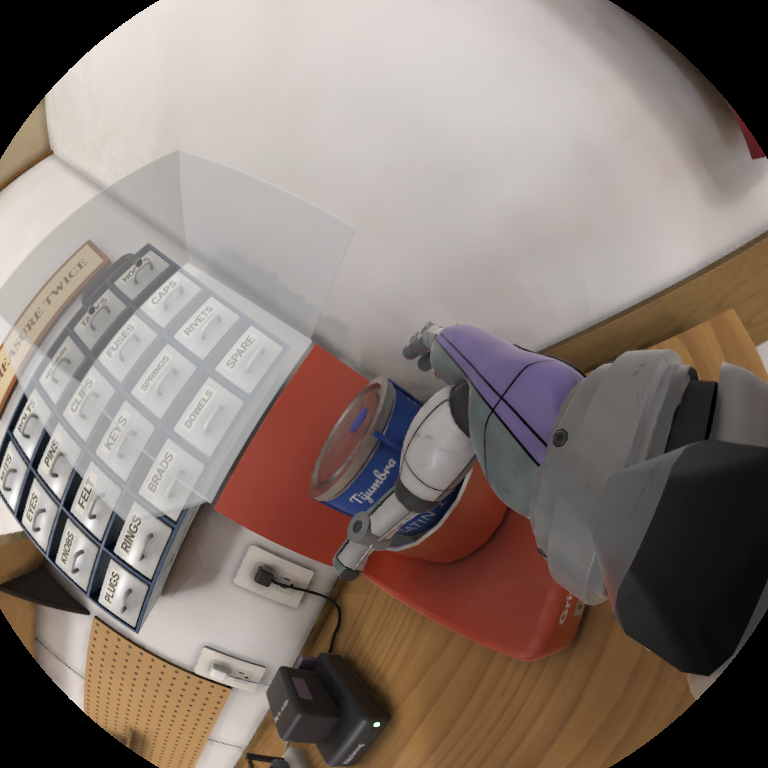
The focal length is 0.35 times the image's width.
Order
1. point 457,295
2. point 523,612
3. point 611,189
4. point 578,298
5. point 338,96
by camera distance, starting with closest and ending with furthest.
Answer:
point 523,612
point 611,189
point 338,96
point 578,298
point 457,295

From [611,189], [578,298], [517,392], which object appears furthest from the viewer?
[578,298]

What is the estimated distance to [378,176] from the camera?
24.0 centimetres

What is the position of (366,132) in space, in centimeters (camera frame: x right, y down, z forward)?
(-1.9, -26.9, 19.7)

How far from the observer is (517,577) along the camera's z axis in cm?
13.3

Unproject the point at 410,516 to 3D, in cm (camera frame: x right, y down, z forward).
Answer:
(1.2, 5.8, 10.7)

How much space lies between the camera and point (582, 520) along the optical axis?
0.108 ft

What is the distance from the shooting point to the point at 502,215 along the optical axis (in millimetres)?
226

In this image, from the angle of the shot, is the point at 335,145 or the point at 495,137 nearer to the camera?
the point at 495,137

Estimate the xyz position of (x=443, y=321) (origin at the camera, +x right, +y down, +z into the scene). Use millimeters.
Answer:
(89, -93, 386)

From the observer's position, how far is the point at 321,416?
12.49 inches

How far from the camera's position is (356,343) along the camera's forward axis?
516 mm

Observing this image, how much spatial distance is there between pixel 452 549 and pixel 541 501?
0.16 m

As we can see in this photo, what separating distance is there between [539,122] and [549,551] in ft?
0.99

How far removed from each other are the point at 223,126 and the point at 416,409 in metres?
0.46

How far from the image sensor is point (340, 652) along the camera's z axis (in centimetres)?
27.6

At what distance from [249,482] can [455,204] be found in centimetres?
37.5

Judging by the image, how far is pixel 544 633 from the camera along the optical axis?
9.0cm

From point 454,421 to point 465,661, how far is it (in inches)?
11.02

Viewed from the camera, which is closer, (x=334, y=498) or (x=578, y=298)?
(x=334, y=498)

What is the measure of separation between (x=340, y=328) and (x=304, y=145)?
0.33 metres

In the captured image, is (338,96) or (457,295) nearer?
(338,96)

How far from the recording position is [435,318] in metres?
0.39
